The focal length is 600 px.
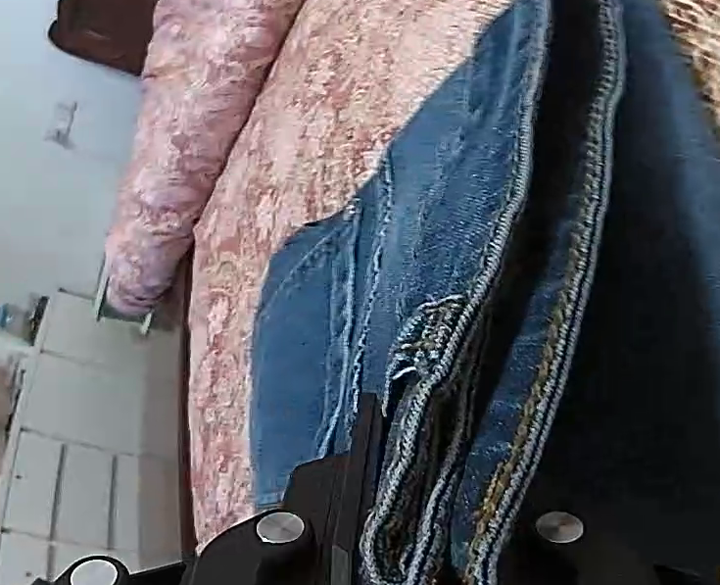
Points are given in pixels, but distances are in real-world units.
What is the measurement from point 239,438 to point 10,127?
1.956 meters

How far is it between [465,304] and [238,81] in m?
0.820

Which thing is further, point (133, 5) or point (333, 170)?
point (133, 5)

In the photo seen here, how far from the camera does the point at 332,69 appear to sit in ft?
1.632

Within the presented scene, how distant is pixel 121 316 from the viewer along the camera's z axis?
210.3 centimetres

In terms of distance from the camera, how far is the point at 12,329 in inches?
88.79

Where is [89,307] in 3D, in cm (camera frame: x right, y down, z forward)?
(-107.8, 6.6, 223.9)

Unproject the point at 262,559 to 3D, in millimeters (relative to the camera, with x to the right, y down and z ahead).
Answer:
(-13, 34, 72)

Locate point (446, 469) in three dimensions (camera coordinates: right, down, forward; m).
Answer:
(0.012, 0.026, 0.084)

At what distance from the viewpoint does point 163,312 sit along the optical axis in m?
1.148

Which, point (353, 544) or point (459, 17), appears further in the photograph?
point (459, 17)

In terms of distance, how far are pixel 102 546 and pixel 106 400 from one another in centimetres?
56.4

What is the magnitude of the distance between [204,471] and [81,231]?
6.213ft

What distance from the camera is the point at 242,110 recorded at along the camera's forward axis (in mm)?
862

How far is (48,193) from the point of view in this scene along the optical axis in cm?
204.7

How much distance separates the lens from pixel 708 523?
0.106 metres

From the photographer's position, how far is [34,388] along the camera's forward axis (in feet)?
6.009

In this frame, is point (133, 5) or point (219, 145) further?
point (133, 5)

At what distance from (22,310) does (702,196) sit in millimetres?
2628

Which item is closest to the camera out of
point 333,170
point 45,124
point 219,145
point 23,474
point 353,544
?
point 353,544

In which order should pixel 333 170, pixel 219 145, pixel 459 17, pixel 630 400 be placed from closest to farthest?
pixel 630 400 → pixel 459 17 → pixel 333 170 → pixel 219 145

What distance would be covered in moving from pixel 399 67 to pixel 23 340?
241.8 centimetres

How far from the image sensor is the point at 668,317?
123mm
